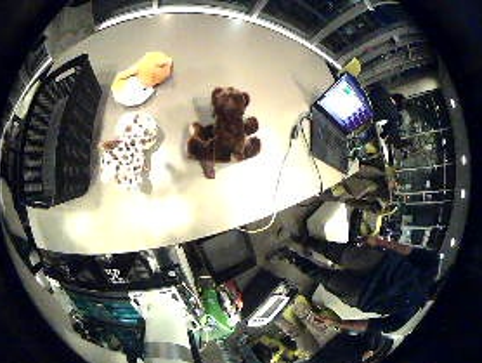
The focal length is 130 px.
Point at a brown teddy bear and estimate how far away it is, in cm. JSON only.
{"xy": [224, 127], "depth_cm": 27.1}
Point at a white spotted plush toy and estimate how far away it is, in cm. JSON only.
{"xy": [129, 151], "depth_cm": 20.7}
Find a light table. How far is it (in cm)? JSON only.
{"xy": [267, 70], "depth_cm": 44.4}
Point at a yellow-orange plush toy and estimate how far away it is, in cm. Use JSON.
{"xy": [143, 77], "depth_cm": 22.6}
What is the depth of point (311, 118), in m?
0.486
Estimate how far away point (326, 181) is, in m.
0.512
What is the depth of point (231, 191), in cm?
35.1
